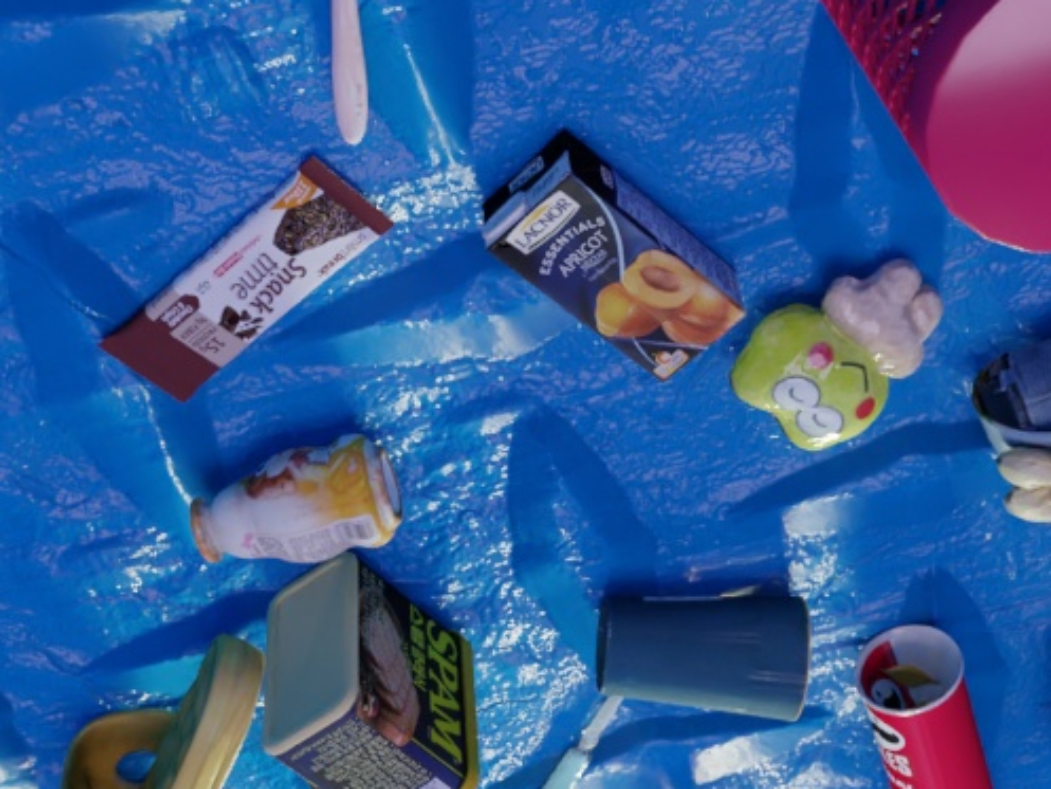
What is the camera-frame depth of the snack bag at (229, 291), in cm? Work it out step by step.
Opposite edges: (141, 377), (355, 187)
True size parallel to the image plane ≈ 14.2 cm
Apparent size = √((355 - 141)² + (377 - 187)²) = 286 px
Focal length ≈ 1940 px
Depth = focal length · true size / apparent size = 1940 · 14.2 / 286 = 96.3 cm
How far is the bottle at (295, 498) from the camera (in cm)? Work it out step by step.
Opposite edges: (193, 535), (397, 481)
True size parallel to the image plane ≈ 11.4 cm
Apparent size = √((397 - 193)² + (535 - 481)²) = 211 px
Depth = focal length · true size / apparent size = 1940 · 11.4 / 211 = 104.8 cm
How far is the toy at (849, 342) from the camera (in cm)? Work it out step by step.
Opposite edges: (909, 261), (775, 420)
True size parallel to the image plane ≈ 11.1 cm
Apparent size = √((909 - 775)² + (420 - 261)²) = 208 px
Depth = focal length · true size / apparent size = 1940 · 11.1 / 208 = 103.5 cm
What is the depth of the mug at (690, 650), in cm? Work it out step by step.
Opposite edges: (598, 644), (809, 659)
True size parallel to the image plane ≈ 12.8 cm
Apparent size = √((809 - 598)² + (659 - 644)²) = 212 px
Depth = focal length · true size / apparent size = 1940 · 12.8 / 212 = 117.1 cm
